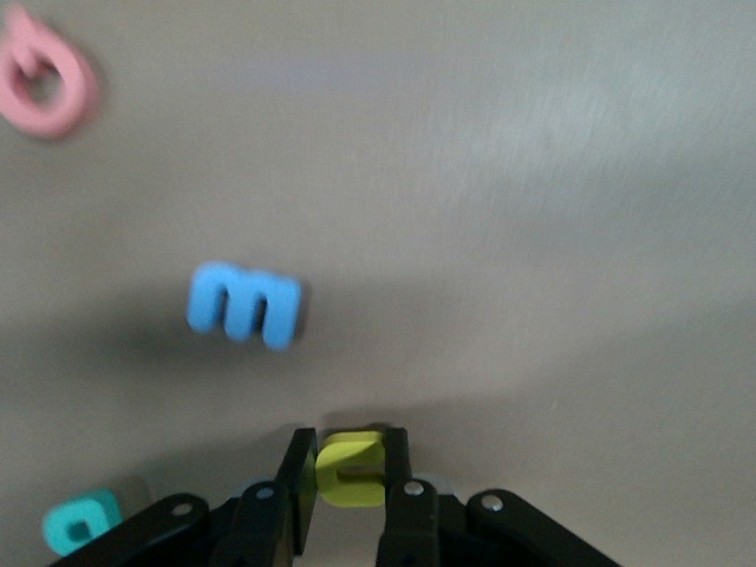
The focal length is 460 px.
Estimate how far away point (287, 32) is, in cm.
15.7
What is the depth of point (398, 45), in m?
0.155
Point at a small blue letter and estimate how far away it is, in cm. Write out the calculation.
Pixel: (219, 282)
Edges: (190, 293), (297, 317)
Span in pixels = √((297 − 190)² + (317 − 293)²) = 110 px
Actual span ≈ 3.9 cm
Depth = focal length × actual span ÷ span in pixels = 460 × 3.9 ÷ 110 = 16.3 cm
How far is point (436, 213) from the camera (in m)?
0.160
